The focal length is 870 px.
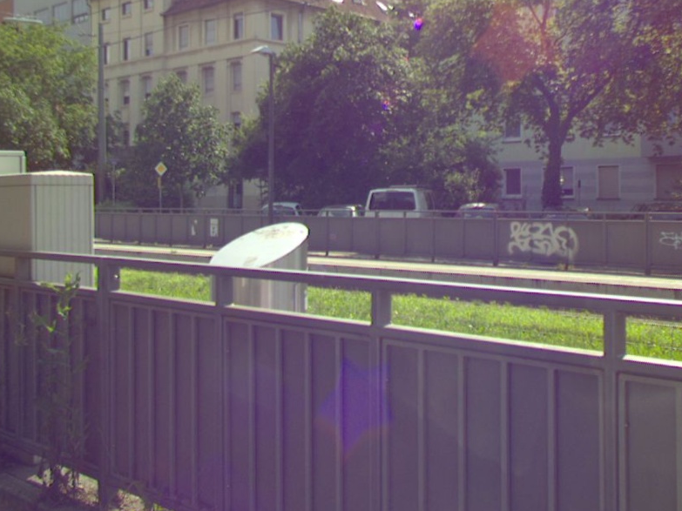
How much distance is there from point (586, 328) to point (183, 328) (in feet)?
14.6

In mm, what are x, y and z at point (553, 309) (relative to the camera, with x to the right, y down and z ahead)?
(2860, 700, 11797)

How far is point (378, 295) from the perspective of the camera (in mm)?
14024

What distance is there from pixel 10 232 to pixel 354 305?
8.33 metres

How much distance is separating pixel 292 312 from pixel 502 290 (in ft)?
11.4

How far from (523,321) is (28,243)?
288 inches

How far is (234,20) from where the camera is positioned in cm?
6024

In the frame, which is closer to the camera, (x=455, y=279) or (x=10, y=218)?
(x=10, y=218)

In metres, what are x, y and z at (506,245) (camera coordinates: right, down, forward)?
(2.97, -0.19, 15.59)

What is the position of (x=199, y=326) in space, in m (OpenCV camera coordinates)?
(-1.60, 0.77, 9.95)

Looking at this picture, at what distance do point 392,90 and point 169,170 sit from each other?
9582 millimetres

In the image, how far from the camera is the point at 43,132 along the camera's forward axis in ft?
153

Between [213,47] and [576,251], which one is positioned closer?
[576,251]

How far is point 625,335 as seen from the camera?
9.25m

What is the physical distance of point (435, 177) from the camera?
32.3 metres

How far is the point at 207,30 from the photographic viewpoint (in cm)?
6243

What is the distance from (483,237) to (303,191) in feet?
75.1

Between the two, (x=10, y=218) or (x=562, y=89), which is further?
(x=562, y=89)

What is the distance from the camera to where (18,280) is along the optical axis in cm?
378

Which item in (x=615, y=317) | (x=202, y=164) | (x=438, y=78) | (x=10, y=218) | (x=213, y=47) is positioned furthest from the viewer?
(x=213, y=47)

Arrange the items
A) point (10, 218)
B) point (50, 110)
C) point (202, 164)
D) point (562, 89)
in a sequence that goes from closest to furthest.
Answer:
point (10, 218) → point (562, 89) → point (202, 164) → point (50, 110)

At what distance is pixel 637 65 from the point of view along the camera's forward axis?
26.2 m

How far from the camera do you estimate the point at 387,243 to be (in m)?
17.5
